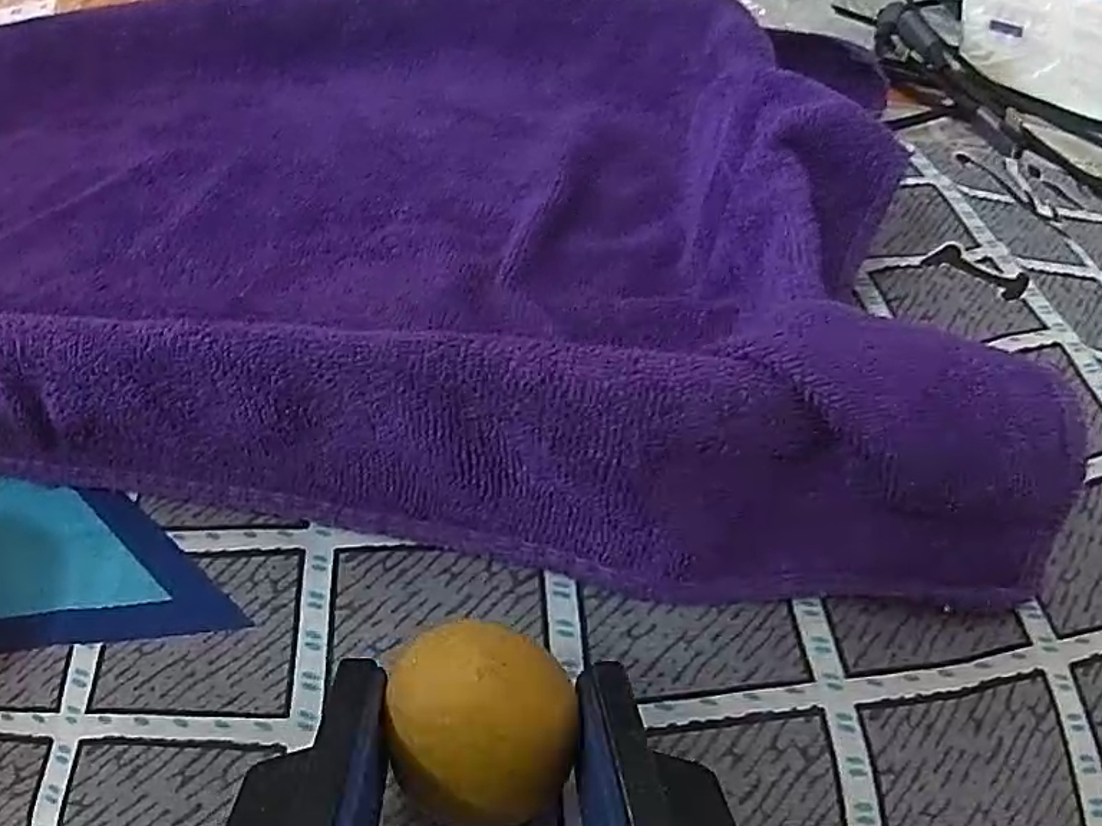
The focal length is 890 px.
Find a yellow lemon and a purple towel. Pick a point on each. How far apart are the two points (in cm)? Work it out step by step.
Yellow lemon: at (481, 722), depth ≈ 10.1 cm
Purple towel: at (376, 261), depth ≈ 21.1 cm
Difference across the image ≈ 8.3 cm
Depth difference = 21.1 − 10.1 = 11.0 cm
Distance = √(difference across the image² + depth difference²) = √(8.3² + 11.0²) = 13.8 cm
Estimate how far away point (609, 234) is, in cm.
21.4
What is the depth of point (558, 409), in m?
0.137
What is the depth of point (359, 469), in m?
0.152
